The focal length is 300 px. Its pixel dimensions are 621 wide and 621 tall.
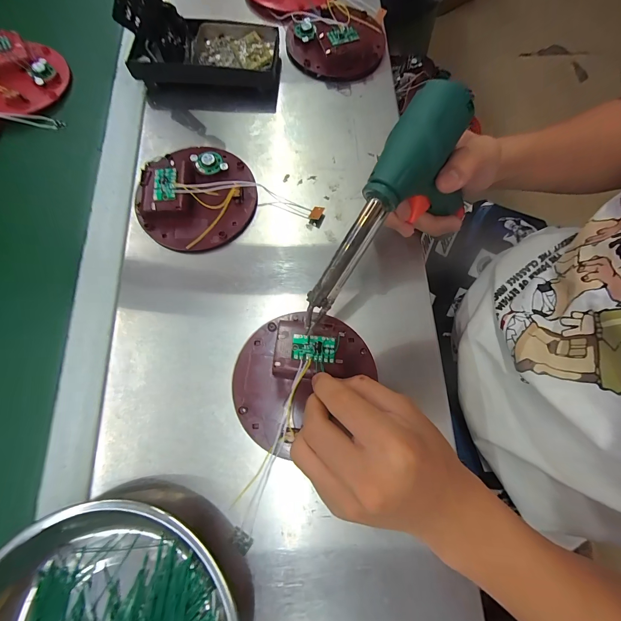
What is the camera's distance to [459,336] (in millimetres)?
372

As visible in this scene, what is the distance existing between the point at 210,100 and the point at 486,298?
0.412 m

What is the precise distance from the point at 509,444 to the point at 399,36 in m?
1.018

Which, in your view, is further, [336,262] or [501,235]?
[501,235]

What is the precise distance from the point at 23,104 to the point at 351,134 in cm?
37.3

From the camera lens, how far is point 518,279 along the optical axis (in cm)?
35.8

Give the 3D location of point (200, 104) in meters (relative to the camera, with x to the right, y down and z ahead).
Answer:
(-0.137, -0.256, 0.373)

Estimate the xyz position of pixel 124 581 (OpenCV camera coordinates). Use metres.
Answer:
(-0.137, 0.199, 0.221)

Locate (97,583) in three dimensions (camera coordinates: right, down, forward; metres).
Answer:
(-0.157, 0.201, 0.221)

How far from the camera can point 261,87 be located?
0.351m

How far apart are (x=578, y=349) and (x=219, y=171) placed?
38.7cm

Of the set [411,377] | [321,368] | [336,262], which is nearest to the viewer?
[336,262]

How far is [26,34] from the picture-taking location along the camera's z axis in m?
0.812

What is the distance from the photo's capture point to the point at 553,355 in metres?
0.286

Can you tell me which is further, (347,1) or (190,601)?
(347,1)

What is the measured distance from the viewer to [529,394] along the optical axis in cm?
31.2

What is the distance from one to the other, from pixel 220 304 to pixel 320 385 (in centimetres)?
12.7

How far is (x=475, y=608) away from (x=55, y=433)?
1.198 ft

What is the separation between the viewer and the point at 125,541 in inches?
8.99

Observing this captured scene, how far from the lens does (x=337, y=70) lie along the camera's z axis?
360 mm

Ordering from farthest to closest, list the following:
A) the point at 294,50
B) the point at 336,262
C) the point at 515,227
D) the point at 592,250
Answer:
1. the point at 515,227
2. the point at 294,50
3. the point at 592,250
4. the point at 336,262

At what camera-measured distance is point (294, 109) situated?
348 mm

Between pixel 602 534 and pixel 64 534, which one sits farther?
pixel 602 534
